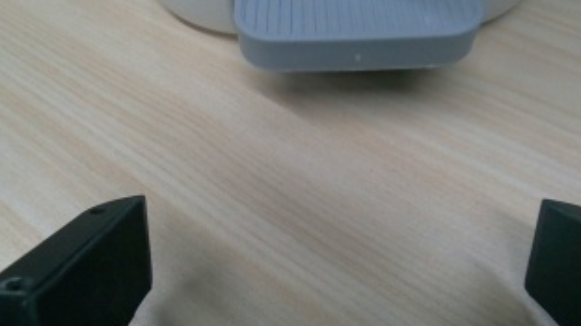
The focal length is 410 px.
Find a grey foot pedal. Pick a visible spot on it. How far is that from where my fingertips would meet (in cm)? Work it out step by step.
Where the fingertips would meet: pixel (329, 204), depth ≈ 11.2 cm
Grey foot pedal: pixel (337, 13), depth ≈ 10.7 cm
Ahead = object depth - fingertip depth = 10.7 - 11.2 = -0.5 cm
Right of the fingertips ≈ 0.2 cm
Down from the fingertips ≈ -5.1 cm
Total distance = √(ahead² + right² + down²) = √((-0.5)² + 0.2² + (-5.1)²) = 5.1 cm
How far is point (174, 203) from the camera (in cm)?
11.6
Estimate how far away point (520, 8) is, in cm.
15.4
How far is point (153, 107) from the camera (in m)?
0.13
